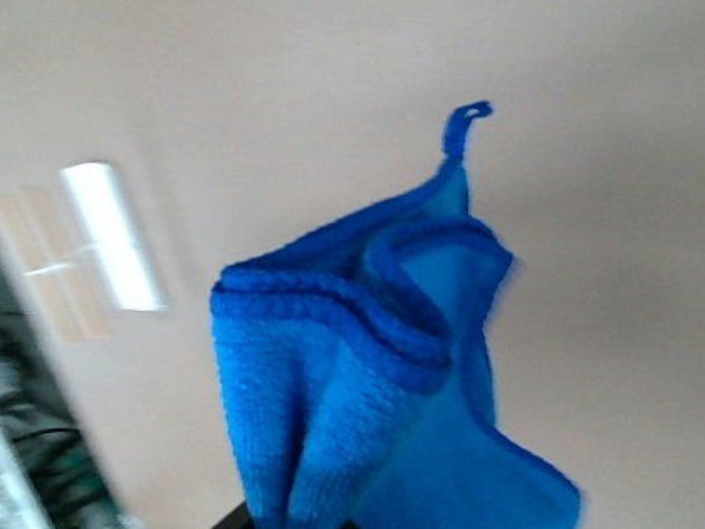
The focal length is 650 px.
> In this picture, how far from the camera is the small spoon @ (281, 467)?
No small spoon in view, so I can't say.
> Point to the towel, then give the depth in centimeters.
(365, 397), 13.0cm
